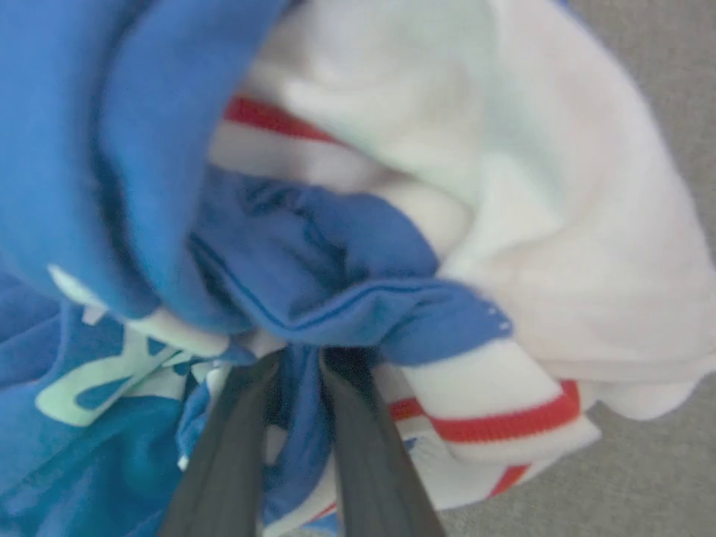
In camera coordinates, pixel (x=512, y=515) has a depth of 13 cm.
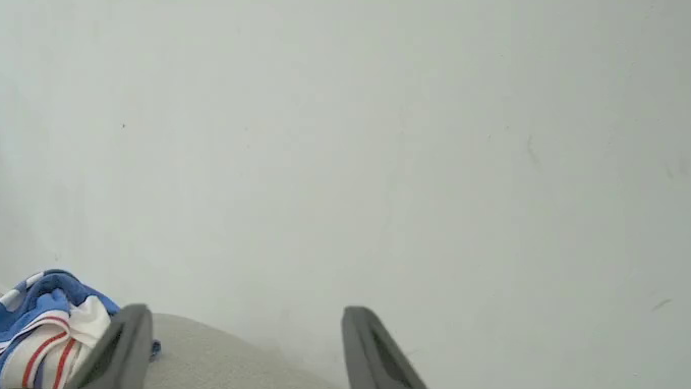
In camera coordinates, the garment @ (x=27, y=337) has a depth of 37 cm.
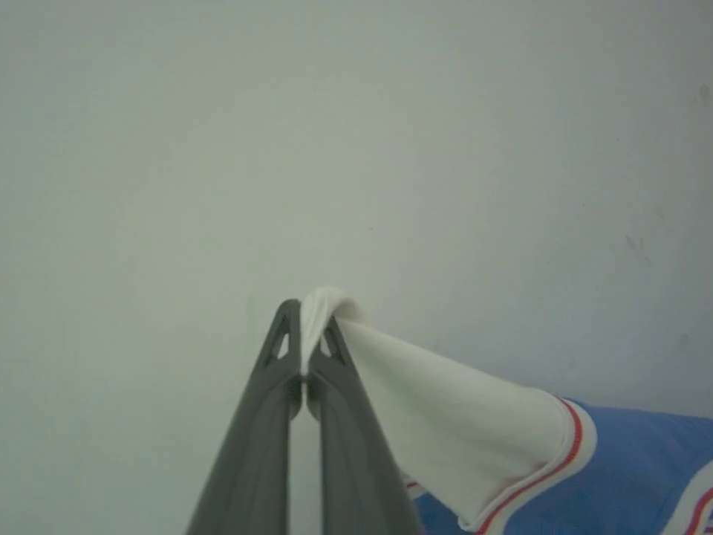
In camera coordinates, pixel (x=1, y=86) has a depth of 16 cm.
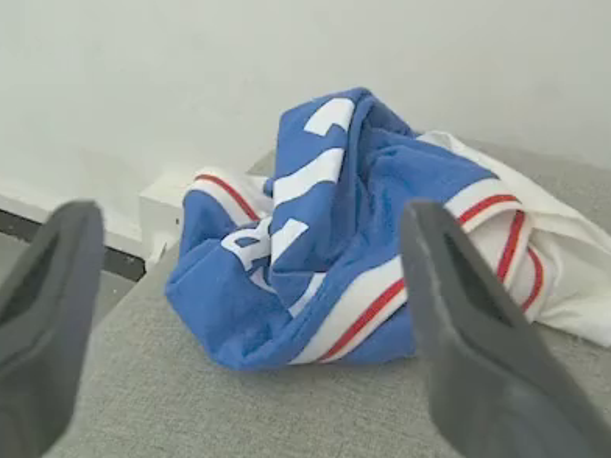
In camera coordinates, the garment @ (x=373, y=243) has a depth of 34 cm.
